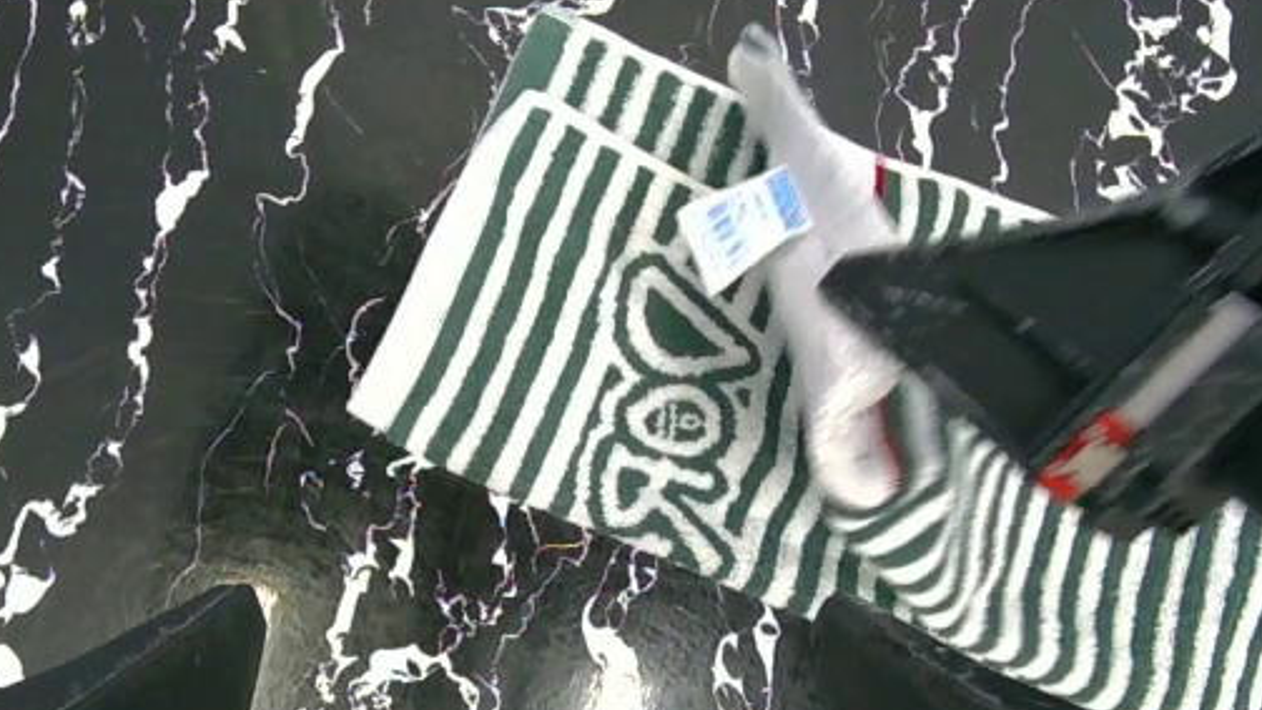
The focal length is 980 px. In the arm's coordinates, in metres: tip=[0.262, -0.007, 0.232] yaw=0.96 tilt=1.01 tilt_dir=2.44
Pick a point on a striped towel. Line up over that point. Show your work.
Striped towel: pixel (555, 362)
Spot straight below the gripper: (459, 628)
Error right in the image ≈ 0.032 m
Error up in the image ≈ 0.098 m
Image right, in the arm's axes = (cos(yaw), sin(yaw)) = (cos(0.96), sin(0.96)) = (0.574, 0.819)
Image up, in the arm's axes = (-sin(yaw), cos(yaw)) = (-0.819, 0.574)
Move = error right × image right + error up × image up = 0.032 × (0.574, 0.819) + 0.098 × (-0.819, 0.574) = (-0.062, 0.082) m
New position = tip + move = (0.262, -0.007) + (-0.062, 0.082) = (0.200, 0.075) m
Distance to move = √((-0.062)² + 0.082²) = 0.103 m
Lined up to begin with (within 0.02 m)? 0.103 ≥ 0.02, so no
